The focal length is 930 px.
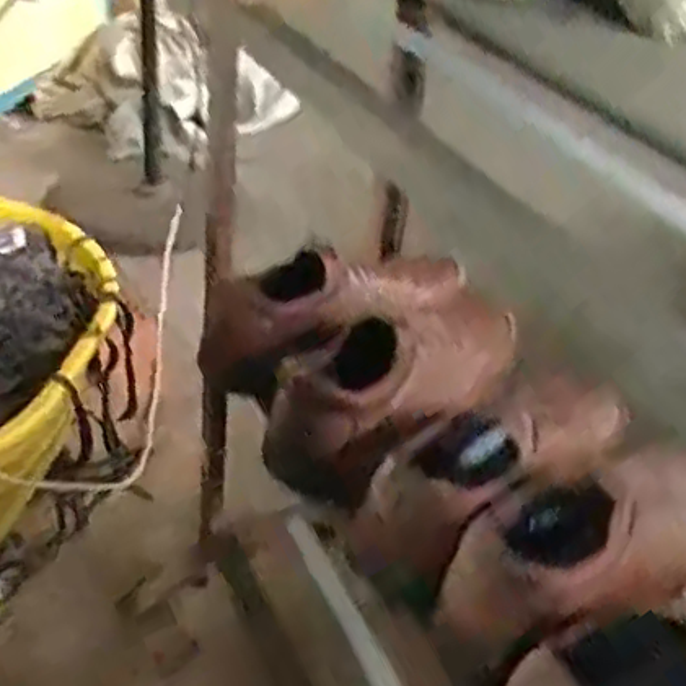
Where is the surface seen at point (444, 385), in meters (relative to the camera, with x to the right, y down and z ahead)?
(0.082, 0.034, 0.750)

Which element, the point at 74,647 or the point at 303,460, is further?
the point at 74,647

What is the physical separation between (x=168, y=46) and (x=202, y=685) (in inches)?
61.37

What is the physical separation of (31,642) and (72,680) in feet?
0.306

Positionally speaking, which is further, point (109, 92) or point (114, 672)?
point (109, 92)

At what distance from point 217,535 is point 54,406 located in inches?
9.59

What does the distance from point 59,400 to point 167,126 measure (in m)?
1.405

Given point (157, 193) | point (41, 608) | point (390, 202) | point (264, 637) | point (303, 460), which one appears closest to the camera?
point (303, 460)

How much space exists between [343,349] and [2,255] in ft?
2.731

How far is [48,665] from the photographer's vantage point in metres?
1.164

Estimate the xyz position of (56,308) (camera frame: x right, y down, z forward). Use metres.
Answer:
(-0.389, -0.047, 1.276)

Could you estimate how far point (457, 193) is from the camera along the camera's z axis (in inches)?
49.05

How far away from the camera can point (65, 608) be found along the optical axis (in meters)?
1.199

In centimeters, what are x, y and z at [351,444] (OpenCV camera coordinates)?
(0.6, 7.7, 71.6)

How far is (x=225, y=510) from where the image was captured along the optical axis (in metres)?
1.071

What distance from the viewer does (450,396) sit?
754 mm

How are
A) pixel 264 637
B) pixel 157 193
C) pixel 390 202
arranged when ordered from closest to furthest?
pixel 390 202 → pixel 264 637 → pixel 157 193

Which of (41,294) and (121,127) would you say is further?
(121,127)

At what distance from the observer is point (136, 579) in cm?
115.5

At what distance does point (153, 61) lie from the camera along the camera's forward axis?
2.204 metres

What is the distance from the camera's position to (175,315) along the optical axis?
190.8cm

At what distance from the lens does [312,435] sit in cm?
70.9

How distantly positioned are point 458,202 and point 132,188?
1304 millimetres
